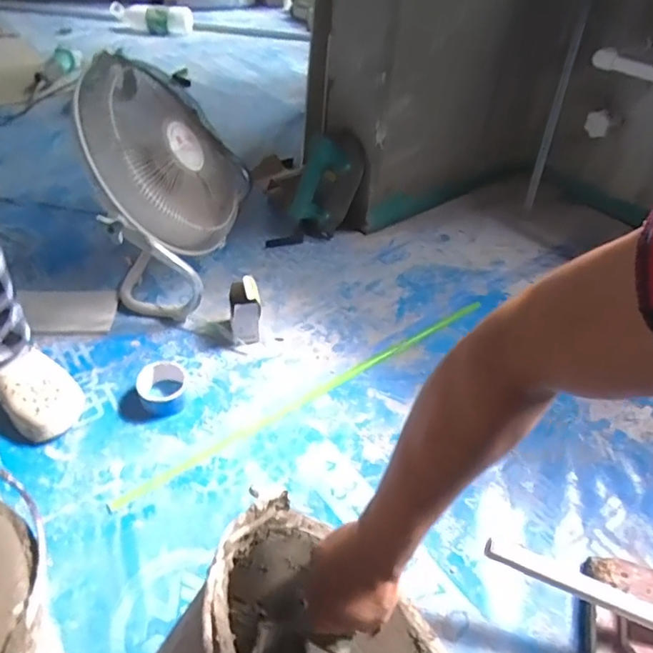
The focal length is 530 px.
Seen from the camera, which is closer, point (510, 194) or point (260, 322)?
point (260, 322)

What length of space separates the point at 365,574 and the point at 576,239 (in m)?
1.087

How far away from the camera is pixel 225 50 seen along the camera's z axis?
2016 mm

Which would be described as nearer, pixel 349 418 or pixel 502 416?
pixel 502 416

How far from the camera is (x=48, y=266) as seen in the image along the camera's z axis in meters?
1.149

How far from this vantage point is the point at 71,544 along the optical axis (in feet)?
2.409

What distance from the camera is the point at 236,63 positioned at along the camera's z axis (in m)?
1.962

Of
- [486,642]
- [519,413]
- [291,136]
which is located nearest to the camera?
[519,413]

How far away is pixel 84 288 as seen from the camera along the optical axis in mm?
1118

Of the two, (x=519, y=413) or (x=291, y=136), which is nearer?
(x=519, y=413)

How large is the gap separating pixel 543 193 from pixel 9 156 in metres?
1.448

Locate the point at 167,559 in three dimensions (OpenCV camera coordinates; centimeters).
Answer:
(-21.5, 31.6, 72.3)

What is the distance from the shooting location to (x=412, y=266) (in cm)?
118.6

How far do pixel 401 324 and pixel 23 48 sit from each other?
70.50 inches

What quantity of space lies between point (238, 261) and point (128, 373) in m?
0.362

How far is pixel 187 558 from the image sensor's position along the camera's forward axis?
0.725 metres

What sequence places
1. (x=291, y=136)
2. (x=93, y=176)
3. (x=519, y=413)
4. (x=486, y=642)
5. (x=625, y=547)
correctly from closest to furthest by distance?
(x=519, y=413)
(x=486, y=642)
(x=625, y=547)
(x=93, y=176)
(x=291, y=136)

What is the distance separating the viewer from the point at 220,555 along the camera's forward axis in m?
0.412

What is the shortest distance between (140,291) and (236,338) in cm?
24.9

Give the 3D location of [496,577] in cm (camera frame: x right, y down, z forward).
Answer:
(23.1, 34.1, 72.4)

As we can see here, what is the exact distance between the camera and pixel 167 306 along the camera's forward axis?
1.036 metres

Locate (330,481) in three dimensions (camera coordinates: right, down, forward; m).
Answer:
(0.006, 0.238, 0.818)

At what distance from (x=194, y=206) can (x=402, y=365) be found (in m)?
0.489
